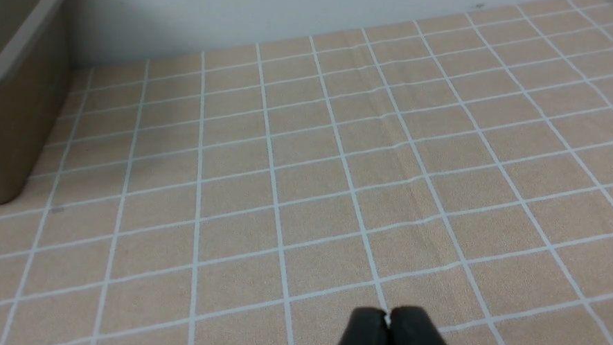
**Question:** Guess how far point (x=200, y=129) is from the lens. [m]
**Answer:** That's 0.493 meters.

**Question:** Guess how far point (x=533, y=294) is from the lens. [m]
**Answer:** That's 0.316 meters.

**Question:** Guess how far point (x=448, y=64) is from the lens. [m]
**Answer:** That's 0.527 meters.

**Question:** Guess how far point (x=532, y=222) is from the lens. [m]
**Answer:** That's 0.359 meters.

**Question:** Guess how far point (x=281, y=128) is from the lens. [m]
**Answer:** That's 0.479 meters.

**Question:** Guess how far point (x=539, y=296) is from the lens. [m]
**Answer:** That's 0.314 meters.

